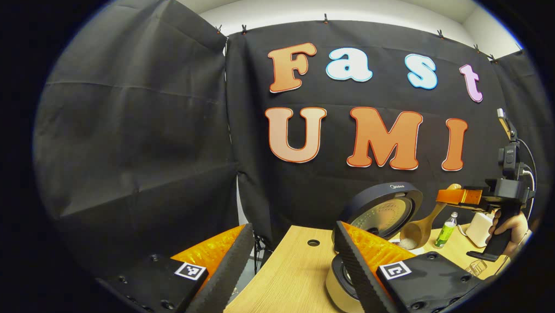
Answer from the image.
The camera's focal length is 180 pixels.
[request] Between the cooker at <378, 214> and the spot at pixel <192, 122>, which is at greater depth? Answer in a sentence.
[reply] Of the cooker at <378, 214> and the spot at pixel <192, 122>, the one farther from the camera is the spot at pixel <192, 122>.
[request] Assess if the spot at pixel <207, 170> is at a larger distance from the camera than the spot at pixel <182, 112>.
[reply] Yep
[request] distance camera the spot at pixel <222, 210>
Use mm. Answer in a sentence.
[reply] The camera's distance to the spot at pixel <222, 210> comes out to 922 millimeters.
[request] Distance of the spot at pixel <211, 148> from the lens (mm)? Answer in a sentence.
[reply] From the viewpoint of this photo, the spot at pixel <211, 148> is 894 millimeters away.
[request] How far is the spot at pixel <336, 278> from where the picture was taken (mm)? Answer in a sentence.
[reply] The camera's distance to the spot at pixel <336, 278> comes out to 321 millimeters.
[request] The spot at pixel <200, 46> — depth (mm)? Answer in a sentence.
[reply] The distance from the camera to the spot at pixel <200, 46> is 762 millimeters.
